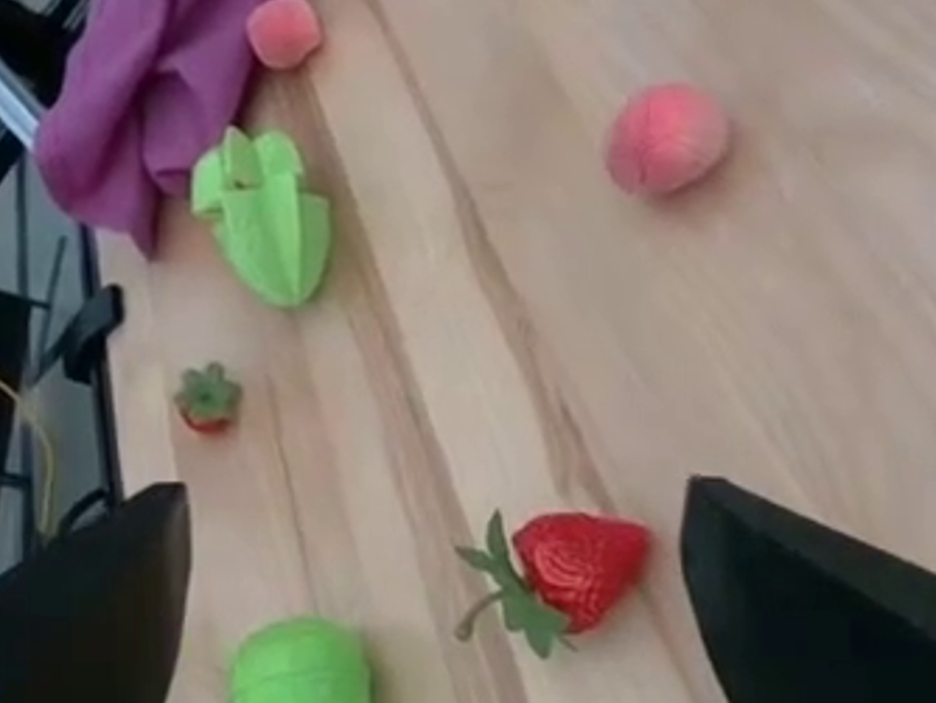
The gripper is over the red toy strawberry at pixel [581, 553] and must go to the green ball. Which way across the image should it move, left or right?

left

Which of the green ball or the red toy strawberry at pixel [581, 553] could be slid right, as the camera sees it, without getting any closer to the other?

the red toy strawberry

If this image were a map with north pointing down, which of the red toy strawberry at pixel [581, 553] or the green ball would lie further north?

the green ball

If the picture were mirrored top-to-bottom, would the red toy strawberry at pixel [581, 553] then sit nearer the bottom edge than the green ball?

yes

